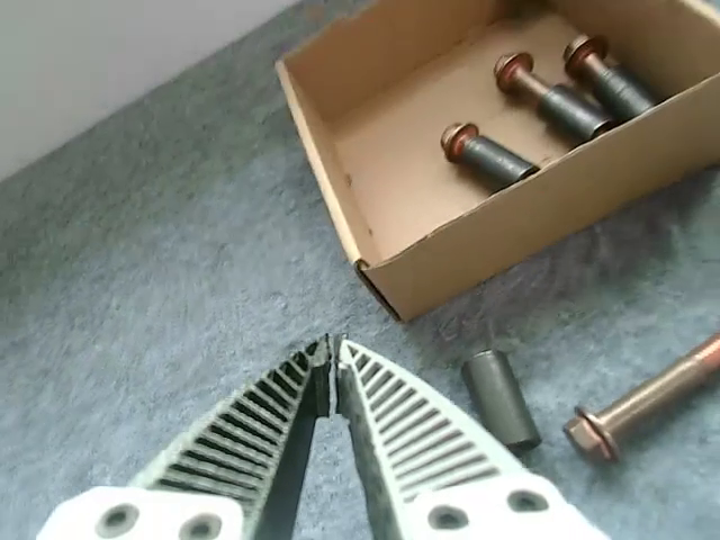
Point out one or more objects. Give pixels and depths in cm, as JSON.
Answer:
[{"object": "loose dark sleeve", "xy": [502, 401], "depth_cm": 17.8}, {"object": "copper bolt", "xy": [646, 401], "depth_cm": 16.5}, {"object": "cardboard box", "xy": [495, 242], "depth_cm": 19.9}]

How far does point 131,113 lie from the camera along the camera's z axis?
44.2 centimetres

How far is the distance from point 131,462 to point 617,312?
236 millimetres

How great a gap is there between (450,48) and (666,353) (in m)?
0.207

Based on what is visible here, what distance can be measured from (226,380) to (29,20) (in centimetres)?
32.6

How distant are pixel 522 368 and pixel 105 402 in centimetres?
22.7

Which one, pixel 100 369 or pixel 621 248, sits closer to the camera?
pixel 621 248

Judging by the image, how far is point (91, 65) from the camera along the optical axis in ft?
1.363

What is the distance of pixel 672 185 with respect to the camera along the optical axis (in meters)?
0.204

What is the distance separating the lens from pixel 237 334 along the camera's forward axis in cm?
26.7

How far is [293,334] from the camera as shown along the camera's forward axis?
0.251 meters

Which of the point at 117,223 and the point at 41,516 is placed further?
the point at 117,223

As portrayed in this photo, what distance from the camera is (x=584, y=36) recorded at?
0.238 m

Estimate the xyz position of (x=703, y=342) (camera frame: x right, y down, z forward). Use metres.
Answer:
(0.114, 0.024, 0.169)

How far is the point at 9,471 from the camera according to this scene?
0.293 metres

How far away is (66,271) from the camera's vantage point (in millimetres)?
368

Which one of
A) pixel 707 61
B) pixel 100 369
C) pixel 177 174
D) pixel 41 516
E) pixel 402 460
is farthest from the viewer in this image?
pixel 177 174

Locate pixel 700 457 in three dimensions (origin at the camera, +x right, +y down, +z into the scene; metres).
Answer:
(0.106, 0.059, 0.159)
